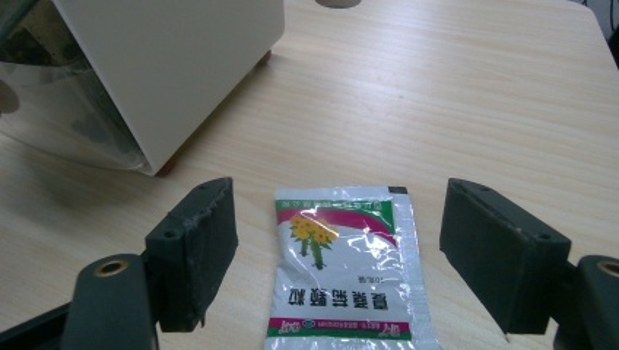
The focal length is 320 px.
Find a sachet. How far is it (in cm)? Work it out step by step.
Location: (348, 266)
Edges: (276, 268), (421, 268)
Span in the image = 421 - 276 = 145 px
Physical span ~ 6.6 cm
Distance from the camera = focal length * physical span / span in the image = 320 * 6.6 / 145 = 14.6 cm
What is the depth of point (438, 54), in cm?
26.3
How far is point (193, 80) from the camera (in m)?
0.17
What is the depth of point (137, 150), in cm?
14.8
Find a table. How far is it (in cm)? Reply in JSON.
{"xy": [473, 94], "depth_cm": 23.2}
